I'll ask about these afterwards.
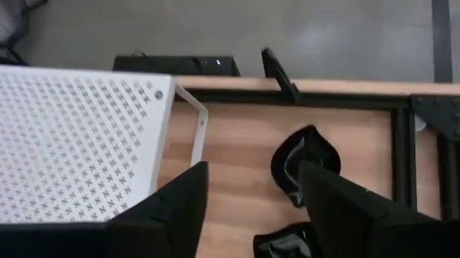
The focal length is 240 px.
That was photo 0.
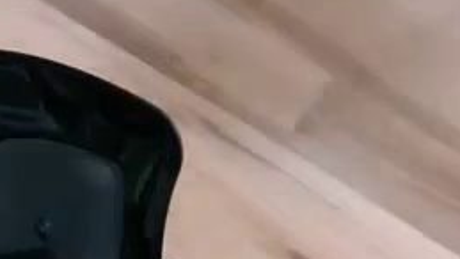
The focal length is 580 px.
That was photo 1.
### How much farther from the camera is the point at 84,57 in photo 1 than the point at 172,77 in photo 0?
5.2 cm.

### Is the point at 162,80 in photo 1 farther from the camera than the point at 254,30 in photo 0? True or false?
False.

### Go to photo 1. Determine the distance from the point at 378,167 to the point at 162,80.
12.2 cm.

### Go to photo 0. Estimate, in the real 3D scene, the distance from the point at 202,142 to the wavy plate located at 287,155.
13.3 cm.

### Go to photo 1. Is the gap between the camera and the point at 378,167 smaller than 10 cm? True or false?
False.

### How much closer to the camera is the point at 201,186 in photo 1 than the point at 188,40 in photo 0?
110.8 cm.

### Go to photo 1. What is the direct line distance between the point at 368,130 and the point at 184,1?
11.6 cm.

